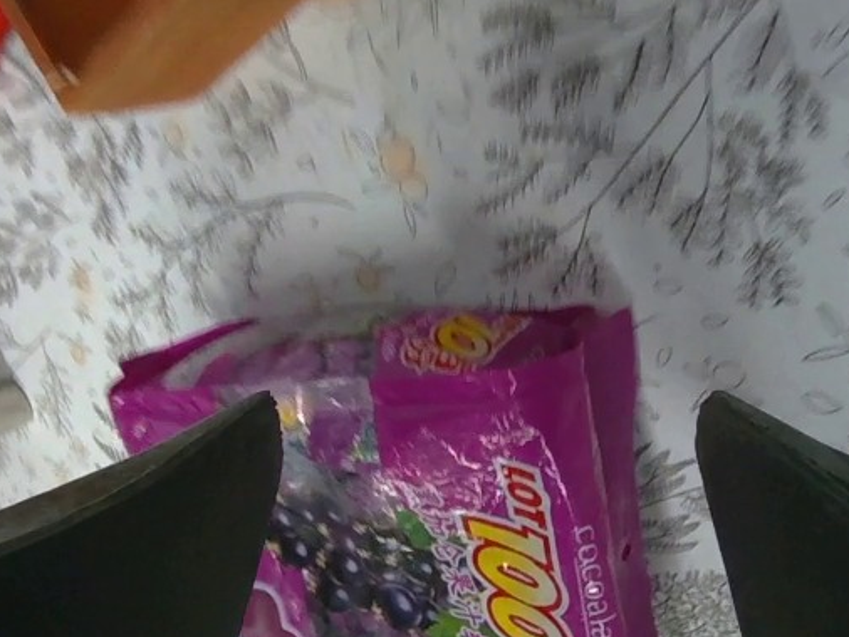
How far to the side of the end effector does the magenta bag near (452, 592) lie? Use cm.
left: 1.0
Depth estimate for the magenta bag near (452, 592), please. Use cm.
19.3
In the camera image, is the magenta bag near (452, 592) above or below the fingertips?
below
